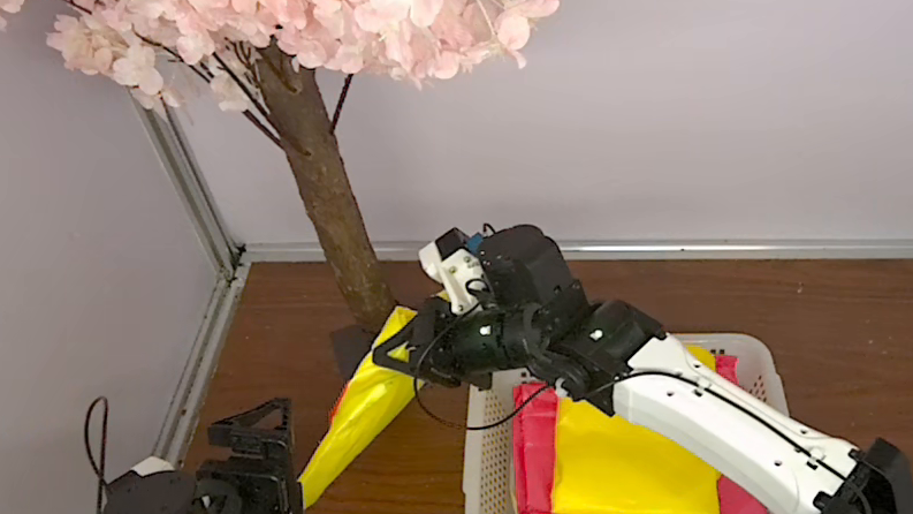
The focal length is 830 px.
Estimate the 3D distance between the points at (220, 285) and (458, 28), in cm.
89.9
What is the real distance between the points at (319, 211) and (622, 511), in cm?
44.5
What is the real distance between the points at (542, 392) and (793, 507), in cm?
22.0
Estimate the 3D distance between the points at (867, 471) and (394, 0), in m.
0.424
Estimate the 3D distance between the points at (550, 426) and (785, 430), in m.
0.387
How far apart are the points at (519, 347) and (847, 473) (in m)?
0.285
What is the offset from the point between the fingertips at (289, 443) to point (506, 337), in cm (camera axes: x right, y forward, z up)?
19.6, -2.1, 9.5
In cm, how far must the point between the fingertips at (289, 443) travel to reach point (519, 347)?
22.9
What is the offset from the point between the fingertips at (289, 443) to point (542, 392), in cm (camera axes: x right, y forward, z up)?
23.0, -6.7, 5.1
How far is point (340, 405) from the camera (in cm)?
80.0
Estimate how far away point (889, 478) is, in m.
0.570
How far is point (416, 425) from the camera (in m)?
1.042
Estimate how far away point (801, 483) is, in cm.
56.7
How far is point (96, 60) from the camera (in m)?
0.738
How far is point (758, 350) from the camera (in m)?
0.989
